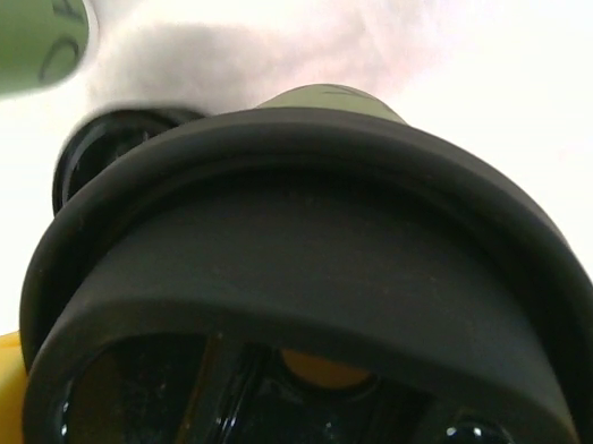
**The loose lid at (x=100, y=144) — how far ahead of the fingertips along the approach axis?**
120 millimeters

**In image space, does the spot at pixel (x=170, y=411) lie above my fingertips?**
no

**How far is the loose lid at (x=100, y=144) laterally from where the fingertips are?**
88 millimeters left

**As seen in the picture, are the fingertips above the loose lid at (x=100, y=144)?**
no

